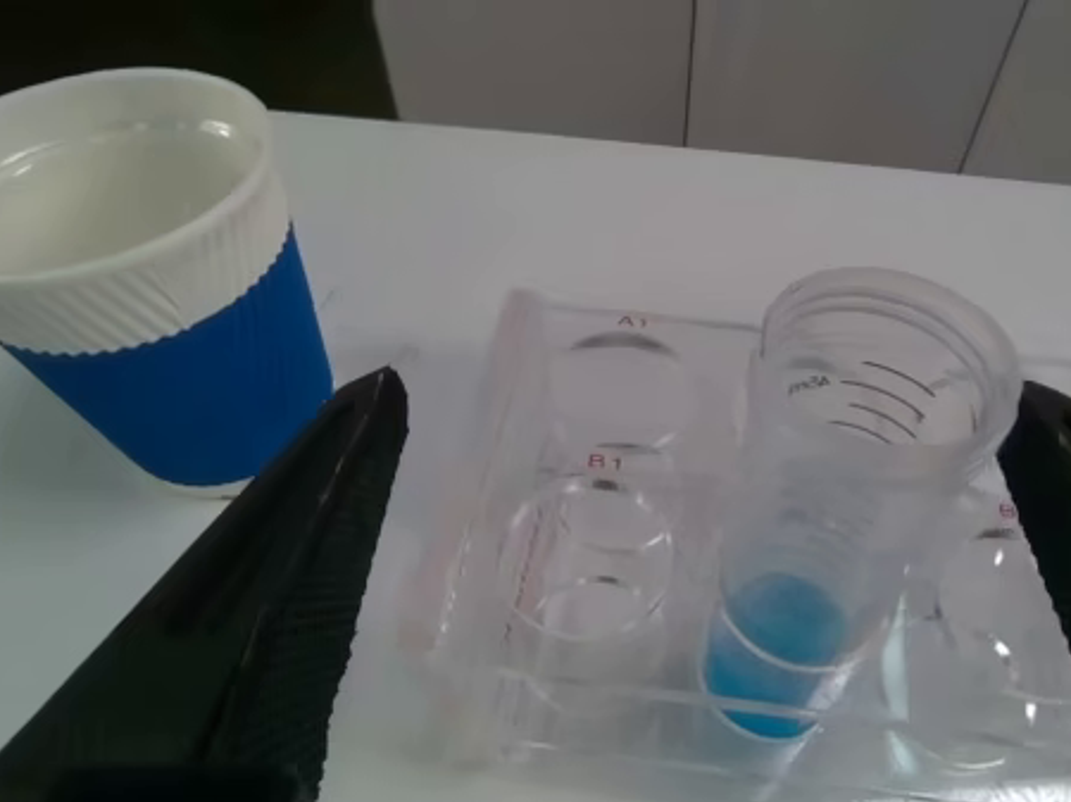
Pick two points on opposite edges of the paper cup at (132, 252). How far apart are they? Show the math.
Actual size ≈ 7.7 cm
Opposite edges: (33, 374), (256, 101)
Apparent size = √((256 - 33)² + (374 - 101)²) = 353 px
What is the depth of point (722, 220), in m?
0.29
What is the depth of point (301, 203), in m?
0.30
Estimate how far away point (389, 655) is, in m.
0.19
